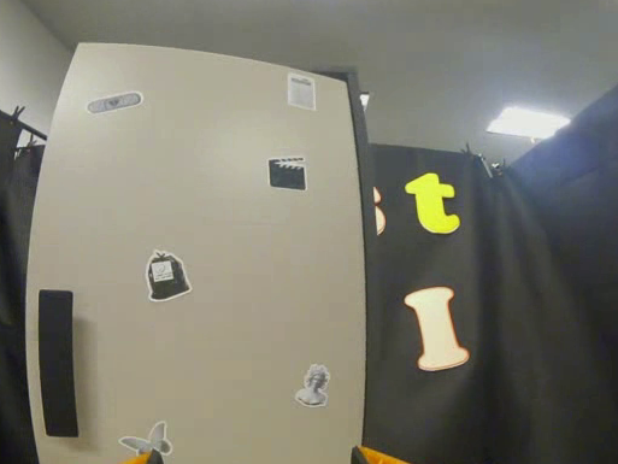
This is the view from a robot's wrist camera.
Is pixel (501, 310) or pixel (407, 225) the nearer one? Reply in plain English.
Between pixel (501, 310) and pixel (407, 225), the one closer to the camera is pixel (501, 310).

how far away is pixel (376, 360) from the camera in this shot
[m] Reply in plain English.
From the viewpoint of this photo, pixel (376, 360) is 0.453 meters away.

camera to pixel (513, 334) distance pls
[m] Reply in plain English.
Pixel (513, 334) sits 1.084 meters from the camera.

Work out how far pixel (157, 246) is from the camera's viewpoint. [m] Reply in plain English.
The depth of pixel (157, 246) is 0.373 meters.

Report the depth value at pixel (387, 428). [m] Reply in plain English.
Pixel (387, 428) has a depth from the camera of 1.002 meters.

